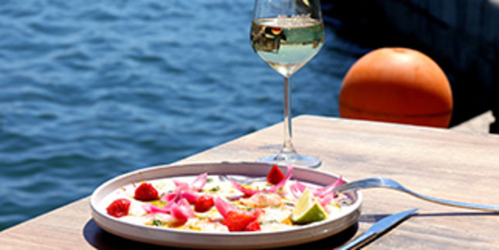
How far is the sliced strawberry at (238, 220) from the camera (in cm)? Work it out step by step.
Edges: (224, 217), (256, 219)
Real size ≈ 3.3 cm
Size in the image = sqrt((256 - 224)^2 + (219 - 217)^2) = 32 px
Focal length ≈ 1240 px
Depth = focal length * real size / size in the image = 1240 * 3.3 / 32 = 127.9 cm
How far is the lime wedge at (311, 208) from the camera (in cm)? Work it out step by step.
Edges: (291, 214), (327, 214)
Real size ≈ 3.7 cm
Size in the image = 327 - 291 = 36 px
Depth = focal length * real size / size in the image = 1240 * 3.7 / 36 = 127.4 cm
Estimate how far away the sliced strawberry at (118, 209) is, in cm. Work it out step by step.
Edges: (106, 208), (129, 208)
Real size ≈ 2.4 cm
Size in the image = 129 - 106 = 23 px
Depth = focal length * real size / size in the image = 1240 * 2.4 / 23 = 129.4 cm
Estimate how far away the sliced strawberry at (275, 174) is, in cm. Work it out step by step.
Edges: (266, 181), (280, 169)
Real size ≈ 2.0 cm
Size in the image = sqrt((280 - 266)^2 + (181 - 169)^2) = 18 px
Depth = focal length * real size / size in the image = 1240 * 2.0 / 18 = 137.8 cm
